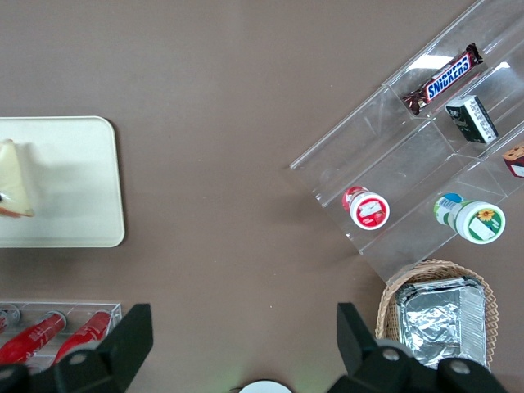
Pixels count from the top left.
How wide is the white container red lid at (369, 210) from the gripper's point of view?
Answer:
0.047 m
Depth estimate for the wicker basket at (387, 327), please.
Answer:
0.634 m
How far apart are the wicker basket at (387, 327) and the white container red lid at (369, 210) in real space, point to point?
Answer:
0.333 m
